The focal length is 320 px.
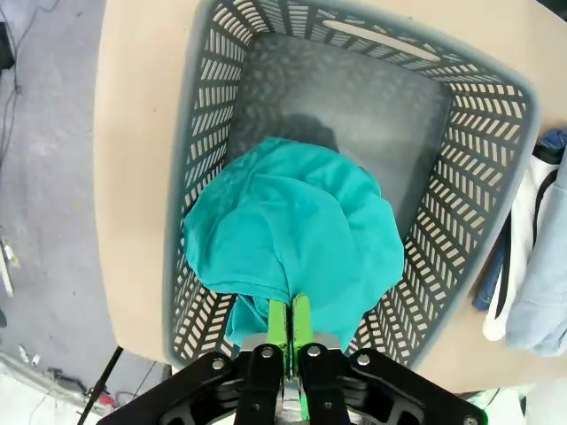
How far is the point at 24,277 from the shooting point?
1541mm

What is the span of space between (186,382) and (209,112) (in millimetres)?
175

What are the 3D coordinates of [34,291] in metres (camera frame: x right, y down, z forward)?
(-1.599, 0.505, 1.580)

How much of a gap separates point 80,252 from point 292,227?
1653mm

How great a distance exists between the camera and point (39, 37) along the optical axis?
0.985 m

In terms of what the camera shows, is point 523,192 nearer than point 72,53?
Yes

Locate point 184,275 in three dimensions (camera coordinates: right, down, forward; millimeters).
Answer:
(-80, 51, 251)

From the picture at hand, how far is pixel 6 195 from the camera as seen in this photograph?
1.315 meters

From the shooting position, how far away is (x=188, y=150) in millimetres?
188

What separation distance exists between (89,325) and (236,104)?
1938 mm

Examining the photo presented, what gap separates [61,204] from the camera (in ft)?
4.327

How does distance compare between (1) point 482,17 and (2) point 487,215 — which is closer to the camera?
(2) point 487,215

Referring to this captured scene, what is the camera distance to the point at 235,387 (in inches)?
3.67

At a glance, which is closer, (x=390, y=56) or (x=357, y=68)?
(x=390, y=56)

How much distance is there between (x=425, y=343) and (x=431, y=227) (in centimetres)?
10.7

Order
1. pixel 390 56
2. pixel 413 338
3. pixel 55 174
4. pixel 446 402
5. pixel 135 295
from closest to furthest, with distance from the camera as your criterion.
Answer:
pixel 446 402 < pixel 390 56 < pixel 413 338 < pixel 135 295 < pixel 55 174

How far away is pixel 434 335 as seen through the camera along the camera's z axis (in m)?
0.230

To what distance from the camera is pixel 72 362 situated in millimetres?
1834

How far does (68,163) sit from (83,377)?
5.679 ft

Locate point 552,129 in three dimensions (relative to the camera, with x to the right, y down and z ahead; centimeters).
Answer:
(31.1, -9.7, 26.5)

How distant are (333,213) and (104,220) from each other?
29.6 cm

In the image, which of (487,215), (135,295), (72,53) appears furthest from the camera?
(72,53)

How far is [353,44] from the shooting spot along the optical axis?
0.747ft
